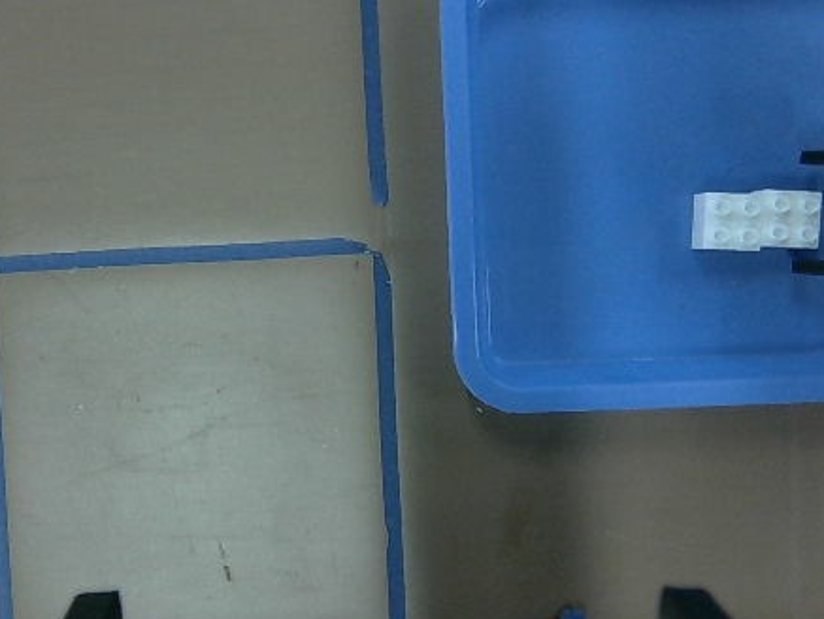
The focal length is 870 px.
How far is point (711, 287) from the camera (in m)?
0.52
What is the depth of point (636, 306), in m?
0.52
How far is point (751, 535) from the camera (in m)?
0.52
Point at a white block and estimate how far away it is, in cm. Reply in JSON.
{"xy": [757, 219], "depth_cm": 49.4}
